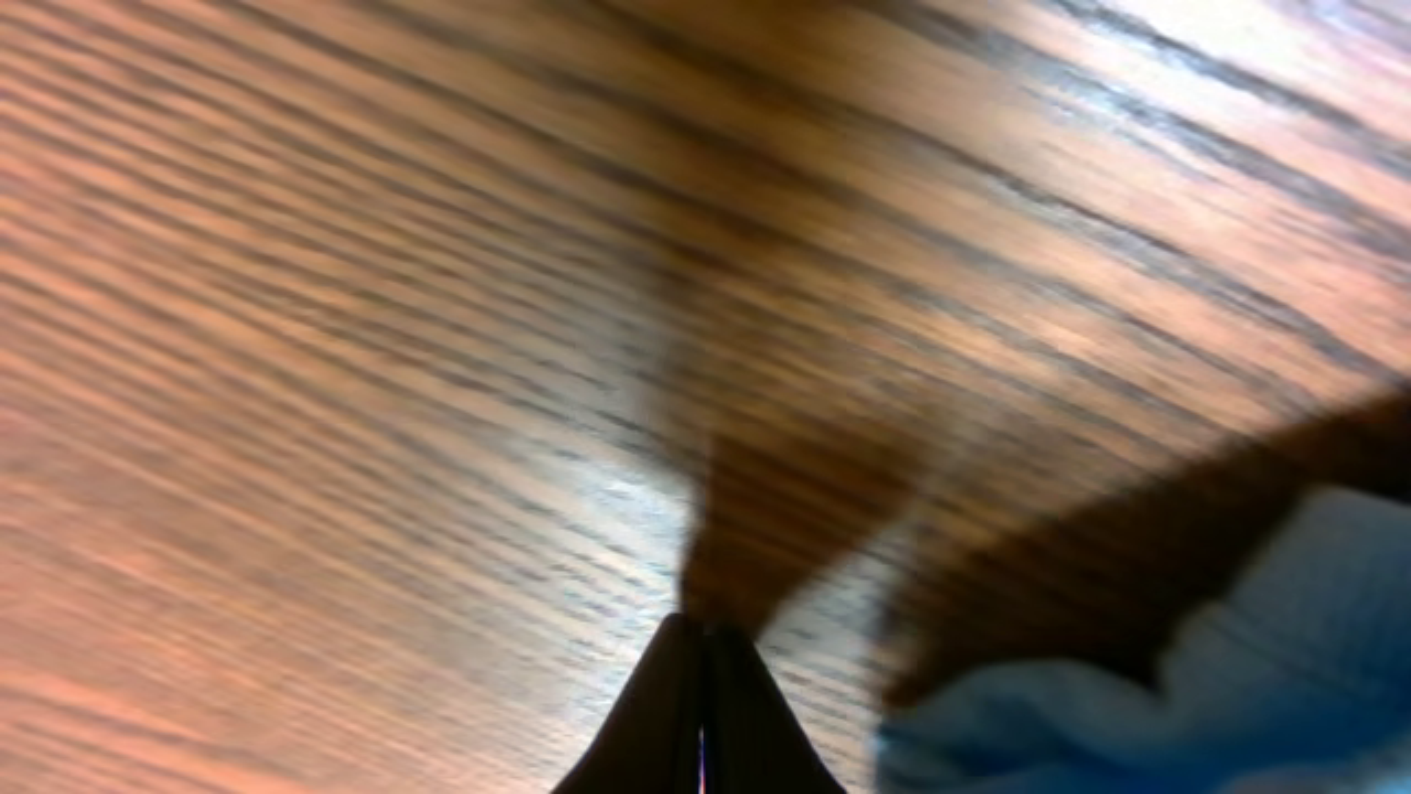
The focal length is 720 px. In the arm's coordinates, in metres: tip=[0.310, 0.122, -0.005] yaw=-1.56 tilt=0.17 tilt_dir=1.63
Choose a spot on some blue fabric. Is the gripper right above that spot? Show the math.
Blue fabric: at (1275, 704)
Going straight down, the gripper lands at: (706, 631)
Offset right in the image: about 0.066 m
Offset up in the image: about 0.007 m (as if seen from straight overhead; perspective puts the point's pixel below the landing spot)
Image right, in the arm's axes = (cos(yaw), sin(yaw)) = (cos(-1.56), sin(-1.56)) = (0.011, -1.000)
Image up, in the arm's axes = (-sin(yaw), cos(yaw)) = (1.000, 0.011)
Move = offset right * image right + offset up * image up = 0.066 * (0.011, -1.000) + 0.007 * (1.000, 0.011) = (0.008, -0.066) m
Target = tip + move = (0.310, 0.122) + (0.008, -0.066) = (0.318, 0.056) m
Length of the move = sqrt(0.008^2 + (-0.066)^2) = 0.066 m
Lined up (within 0.02 m)? 0.066 >= 0.02, so no
